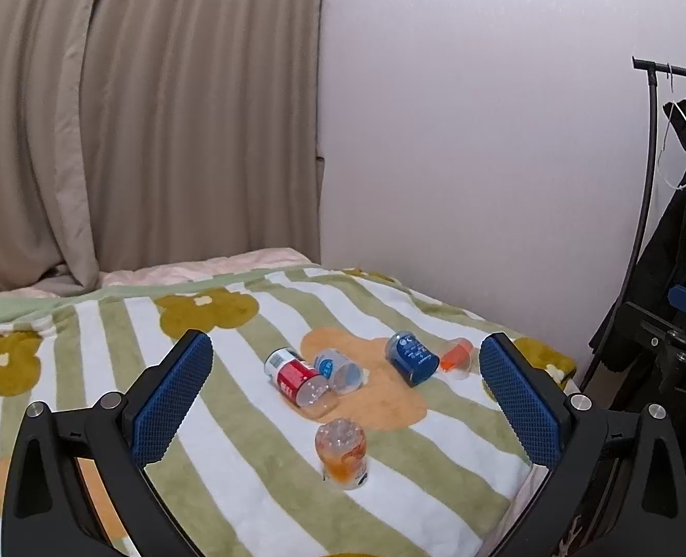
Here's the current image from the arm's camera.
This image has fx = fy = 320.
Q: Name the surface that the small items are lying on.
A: A bed with a patterned blanket
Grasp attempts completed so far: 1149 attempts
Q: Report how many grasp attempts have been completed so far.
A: 1149 grasp attempts have been completed so far.
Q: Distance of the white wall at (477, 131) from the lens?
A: Approx. 76.6 centimetres
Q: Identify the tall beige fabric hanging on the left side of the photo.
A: A curtain
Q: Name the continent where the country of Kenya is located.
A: Kenya is located in Africa.
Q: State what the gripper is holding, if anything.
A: The gripper is not holding anything.
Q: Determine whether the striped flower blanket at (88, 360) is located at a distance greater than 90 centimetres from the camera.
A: No
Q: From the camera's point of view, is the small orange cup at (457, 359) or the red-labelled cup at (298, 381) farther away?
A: The small orange cup
